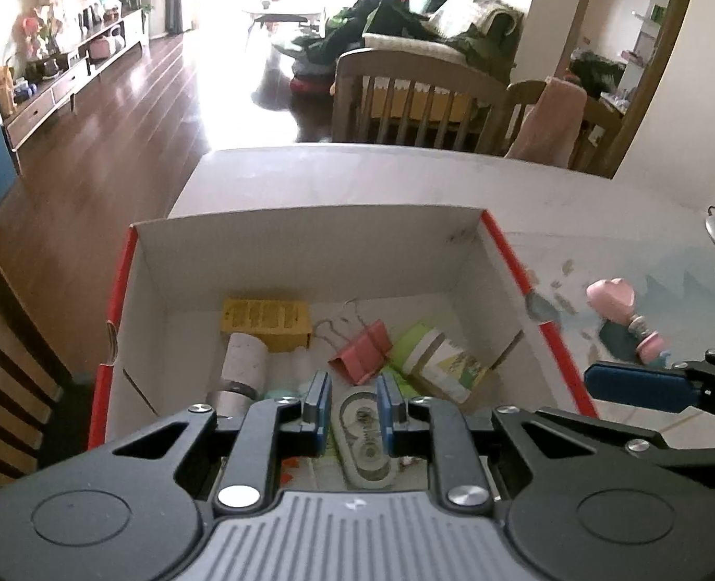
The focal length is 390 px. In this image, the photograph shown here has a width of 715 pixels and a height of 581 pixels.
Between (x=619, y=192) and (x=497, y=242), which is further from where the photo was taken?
(x=619, y=192)

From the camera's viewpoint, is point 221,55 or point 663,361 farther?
point 221,55

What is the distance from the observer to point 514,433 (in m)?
0.082

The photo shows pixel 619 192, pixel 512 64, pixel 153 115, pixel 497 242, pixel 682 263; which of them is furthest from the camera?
pixel 153 115

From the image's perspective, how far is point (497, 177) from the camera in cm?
52.9

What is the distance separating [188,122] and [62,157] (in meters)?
0.788

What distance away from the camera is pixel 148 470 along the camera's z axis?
6.3 cm

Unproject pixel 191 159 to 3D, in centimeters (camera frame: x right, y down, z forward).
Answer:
(-81.9, -64.5, 173.8)

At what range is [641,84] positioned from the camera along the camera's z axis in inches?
76.89

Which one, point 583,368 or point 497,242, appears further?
point 583,368

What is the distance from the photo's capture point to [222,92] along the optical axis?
2277 millimetres

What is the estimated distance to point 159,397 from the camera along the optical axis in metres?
0.260

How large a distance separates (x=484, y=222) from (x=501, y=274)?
0.149ft

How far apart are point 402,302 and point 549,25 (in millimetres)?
2031

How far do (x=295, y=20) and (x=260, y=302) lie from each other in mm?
2940

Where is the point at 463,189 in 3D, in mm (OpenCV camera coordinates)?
(140, -134, 495)

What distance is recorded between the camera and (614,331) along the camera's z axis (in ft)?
1.215

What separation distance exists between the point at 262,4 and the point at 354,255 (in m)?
3.237

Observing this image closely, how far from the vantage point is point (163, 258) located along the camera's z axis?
0.267 m

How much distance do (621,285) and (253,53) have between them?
3.259 metres

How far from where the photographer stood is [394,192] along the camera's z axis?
0.467 m

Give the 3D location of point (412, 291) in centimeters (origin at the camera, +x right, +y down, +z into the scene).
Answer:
(4.9, 0.1, 35.3)

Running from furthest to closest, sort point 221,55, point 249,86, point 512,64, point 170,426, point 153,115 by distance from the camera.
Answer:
point 221,55, point 249,86, point 153,115, point 512,64, point 170,426
